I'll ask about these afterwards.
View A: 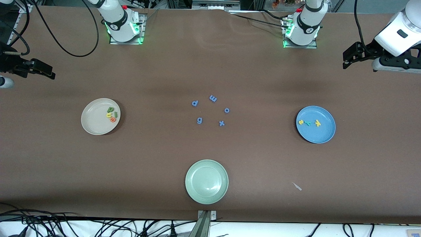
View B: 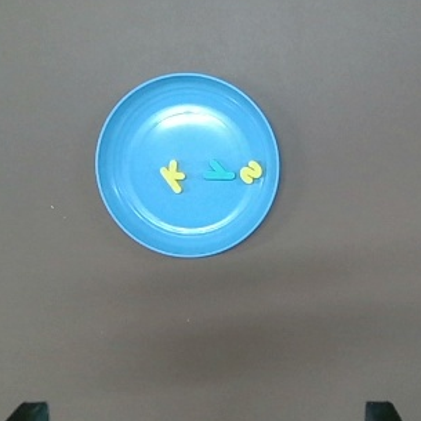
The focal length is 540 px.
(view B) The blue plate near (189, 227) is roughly 7.8 inches across.
